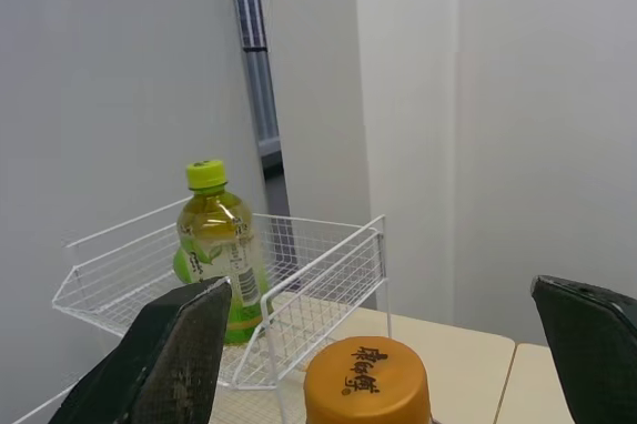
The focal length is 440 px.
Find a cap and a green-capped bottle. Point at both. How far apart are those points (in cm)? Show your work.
Cap: at (368, 414), depth: about 8.4 cm
Green-capped bottle: at (220, 244), depth: about 33.2 cm
Offset across the image: about 10.6 cm
Depth offset = 33.2 - 8.4 = 24.8 cm
Total distance = sqrt(offset across the image^2 + depth offset^2) = sqrt(10.6^2 + 24.8^2) = 27.0 cm
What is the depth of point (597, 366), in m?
0.078
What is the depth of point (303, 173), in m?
0.882
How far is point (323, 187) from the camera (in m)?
0.867
